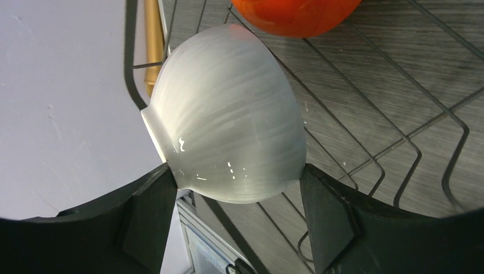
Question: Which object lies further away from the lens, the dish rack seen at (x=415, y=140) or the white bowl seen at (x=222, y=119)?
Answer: dish rack

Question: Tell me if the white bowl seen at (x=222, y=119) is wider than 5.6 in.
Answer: Nope.

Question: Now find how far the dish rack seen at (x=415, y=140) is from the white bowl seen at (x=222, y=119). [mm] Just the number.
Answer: 161

